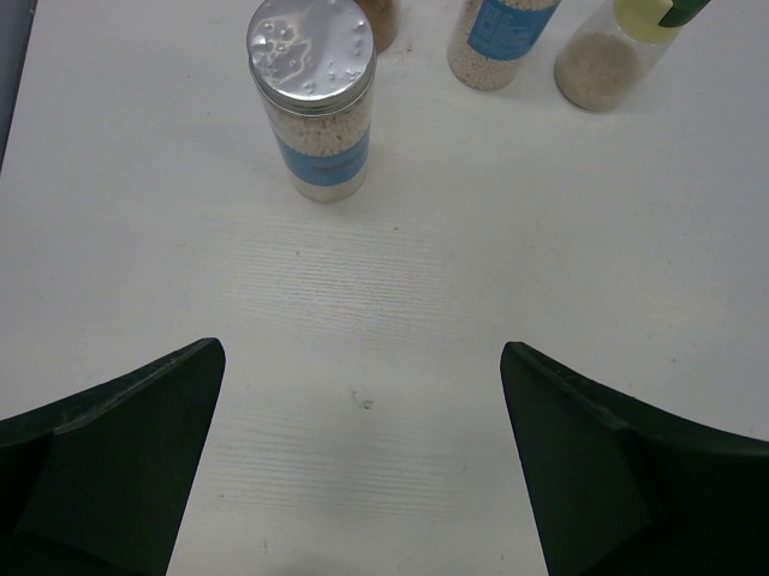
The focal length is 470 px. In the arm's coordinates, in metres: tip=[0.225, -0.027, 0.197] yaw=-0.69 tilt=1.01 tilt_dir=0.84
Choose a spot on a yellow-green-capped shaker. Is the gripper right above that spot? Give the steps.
Yellow-green-capped shaker: pixel (615, 46)
Spot straight below the gripper: (354, 354)
Error right in the image ≈ 0.169 m
Error up in the image ≈ 0.200 m
Image right, in the arm's axes = (cos(yaw), sin(yaw)) = (cos(-0.69), sin(-0.69)) = (0.771, -0.637)
Image up, in the arm's axes = (-sin(yaw), cos(yaw)) = (0.637, 0.771)
Move = error right × image right + error up × image up = 0.169 × (0.771, -0.637) + 0.200 × (0.637, 0.771) = (0.258, 0.047) m
Goal = tip + move = (0.225, -0.027) + (0.258, 0.047) = (0.483, 0.020) m
Distance to move = √(0.258² + 0.047²) = 0.262 m
Lined up (within 0.02 m)? 0.262 ≥ 0.02, so no
